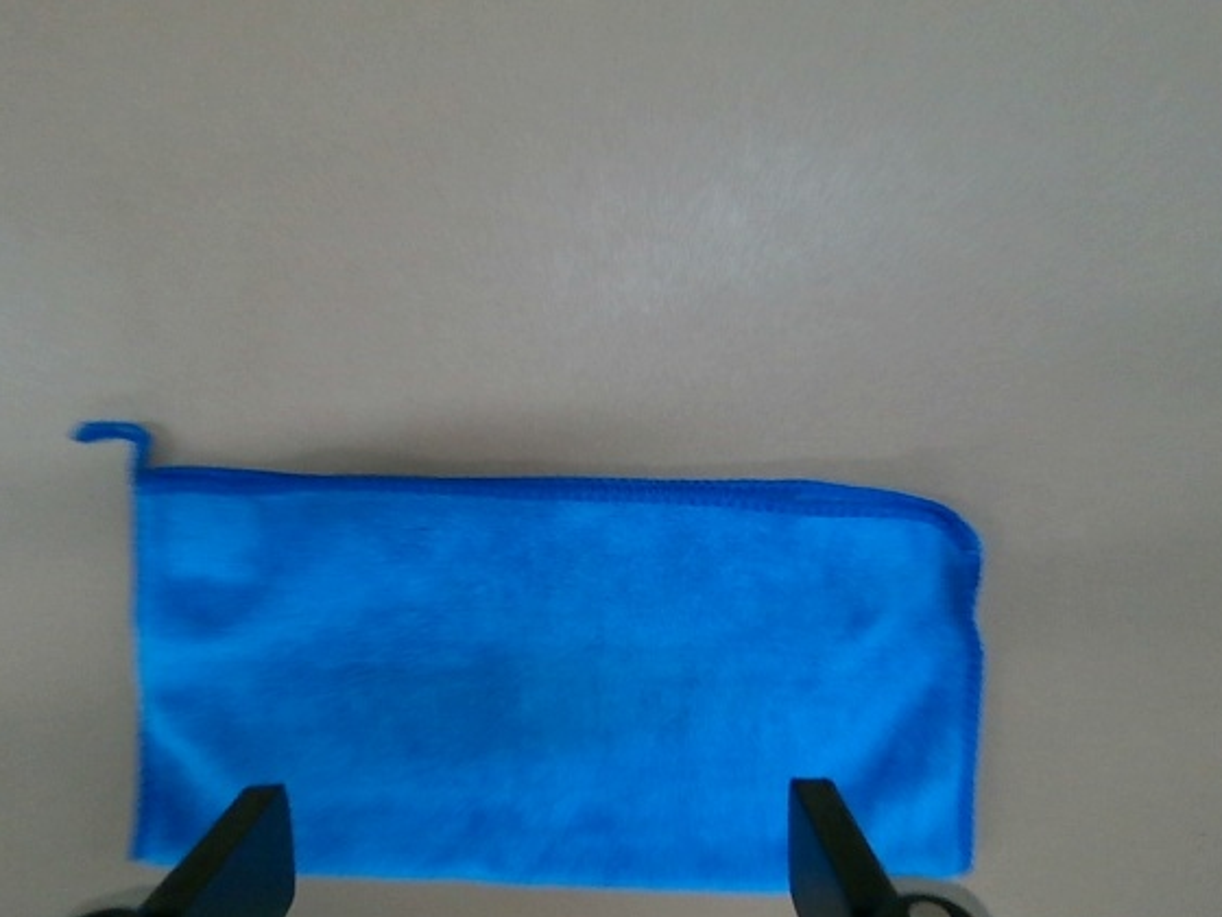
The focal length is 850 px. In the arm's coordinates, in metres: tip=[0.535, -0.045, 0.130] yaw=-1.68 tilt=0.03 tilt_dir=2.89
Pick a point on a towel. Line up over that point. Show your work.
Towel: pixel (548, 675)
Where the gripper would land: (563, 612)
Offset right in the image ≈ -0.006 m
Offset up in the image ≈ -0.023 m
Image right, in the arm's axes = (cos(yaw), sin(yaw)) = (cos(-1.68), sin(-1.68)) = (-0.109, -0.994)
Image up, in the arm's axes = (-sin(yaw), cos(yaw)) = (0.994, -0.109)
Move = offset right × image right + offset up × image up = -0.006 × (-0.109, -0.994) + (-0.023) × (0.994, -0.109) = (-0.022, 0.008) m
Goal = tip + move = (0.535, -0.045) + (-0.022, 0.008) = (0.513, -0.037) m
Distance to move = √((-0.022)² + 0.008²) = 0.023 m
Lined up already (within 0.02 m)? 0.023 ≥ 0.02, so no
